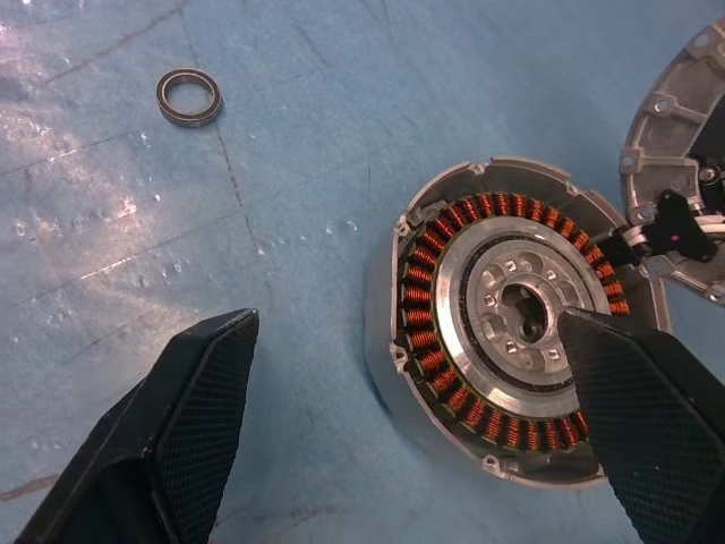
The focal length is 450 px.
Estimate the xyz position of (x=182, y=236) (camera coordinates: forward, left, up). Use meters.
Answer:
(0.136, 0.053, 0.012)

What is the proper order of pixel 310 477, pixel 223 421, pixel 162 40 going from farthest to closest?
pixel 162 40 → pixel 310 477 → pixel 223 421

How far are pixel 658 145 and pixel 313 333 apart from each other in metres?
0.120

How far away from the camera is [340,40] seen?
177 millimetres

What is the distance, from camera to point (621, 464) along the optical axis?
7.8 centimetres

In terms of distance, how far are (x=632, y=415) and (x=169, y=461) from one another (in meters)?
0.073

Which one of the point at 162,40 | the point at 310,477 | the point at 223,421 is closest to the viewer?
the point at 223,421

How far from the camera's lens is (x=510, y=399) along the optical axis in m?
0.125

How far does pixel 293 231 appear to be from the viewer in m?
0.147

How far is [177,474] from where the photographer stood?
6.2 centimetres

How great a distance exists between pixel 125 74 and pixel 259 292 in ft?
0.282

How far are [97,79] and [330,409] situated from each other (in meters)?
0.128

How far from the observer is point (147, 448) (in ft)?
0.188

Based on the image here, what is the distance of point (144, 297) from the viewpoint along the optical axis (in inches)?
5.01

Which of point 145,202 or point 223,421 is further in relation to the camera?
point 145,202

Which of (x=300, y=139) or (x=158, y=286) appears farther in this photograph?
(x=300, y=139)

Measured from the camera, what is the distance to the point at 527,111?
0.198 metres

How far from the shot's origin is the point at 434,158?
0.175 meters

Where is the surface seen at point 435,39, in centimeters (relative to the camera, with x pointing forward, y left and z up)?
(19.4, -3.4, 10.3)

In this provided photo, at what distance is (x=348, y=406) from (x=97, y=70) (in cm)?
13.3

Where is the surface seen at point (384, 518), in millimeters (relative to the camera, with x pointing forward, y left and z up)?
(128, -8, -70)

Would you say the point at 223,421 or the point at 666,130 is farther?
the point at 666,130

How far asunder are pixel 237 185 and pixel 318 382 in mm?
68
